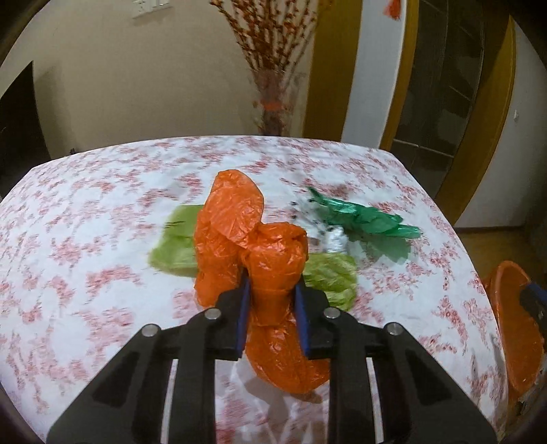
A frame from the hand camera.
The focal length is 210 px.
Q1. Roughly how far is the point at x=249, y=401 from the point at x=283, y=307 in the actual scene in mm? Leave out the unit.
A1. 80

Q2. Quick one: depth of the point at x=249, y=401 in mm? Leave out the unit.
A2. 103

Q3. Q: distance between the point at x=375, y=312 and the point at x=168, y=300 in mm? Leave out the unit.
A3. 178

